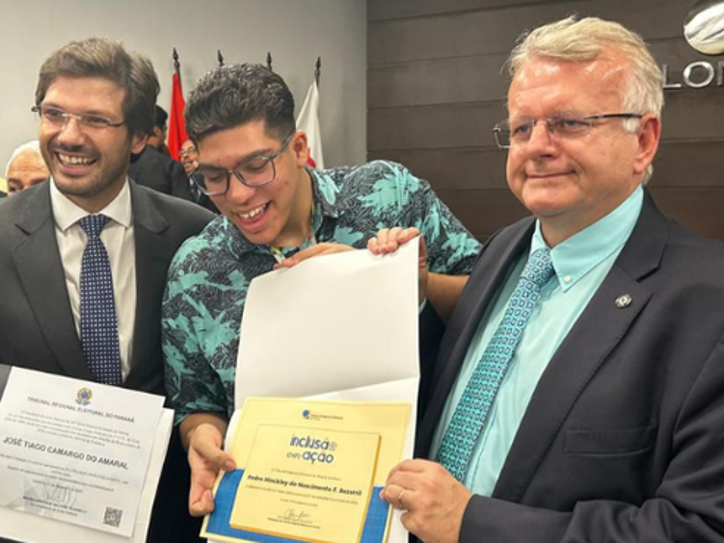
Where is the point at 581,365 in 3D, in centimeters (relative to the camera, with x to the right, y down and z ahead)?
(30, 13, 115)

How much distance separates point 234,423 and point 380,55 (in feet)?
18.5

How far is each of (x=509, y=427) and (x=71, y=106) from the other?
3.48ft

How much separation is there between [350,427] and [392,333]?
17 cm

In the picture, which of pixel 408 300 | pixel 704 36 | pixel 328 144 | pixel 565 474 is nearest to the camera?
pixel 565 474

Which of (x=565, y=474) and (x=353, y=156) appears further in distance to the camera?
(x=353, y=156)

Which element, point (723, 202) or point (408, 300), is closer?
point (408, 300)

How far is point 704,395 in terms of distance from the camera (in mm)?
1064

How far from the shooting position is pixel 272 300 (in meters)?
1.45

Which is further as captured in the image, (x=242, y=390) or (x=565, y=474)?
(x=242, y=390)

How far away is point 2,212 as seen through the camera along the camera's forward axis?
171cm

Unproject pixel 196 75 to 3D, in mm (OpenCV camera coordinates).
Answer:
(-1223, -1444, 5975)

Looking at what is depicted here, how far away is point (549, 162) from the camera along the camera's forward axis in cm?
122

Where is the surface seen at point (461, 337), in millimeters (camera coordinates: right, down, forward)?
(166, 111, 1377)

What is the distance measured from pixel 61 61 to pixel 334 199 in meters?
0.62

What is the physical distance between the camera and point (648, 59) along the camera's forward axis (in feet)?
4.08

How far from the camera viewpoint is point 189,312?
61.9 inches

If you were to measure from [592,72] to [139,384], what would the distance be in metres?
1.05

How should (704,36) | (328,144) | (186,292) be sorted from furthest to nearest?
(328,144) > (704,36) > (186,292)

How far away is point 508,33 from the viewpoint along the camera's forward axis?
608 centimetres

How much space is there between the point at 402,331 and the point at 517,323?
0.60 ft

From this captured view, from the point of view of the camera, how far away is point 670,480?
1.07 meters

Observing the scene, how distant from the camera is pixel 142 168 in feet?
14.3
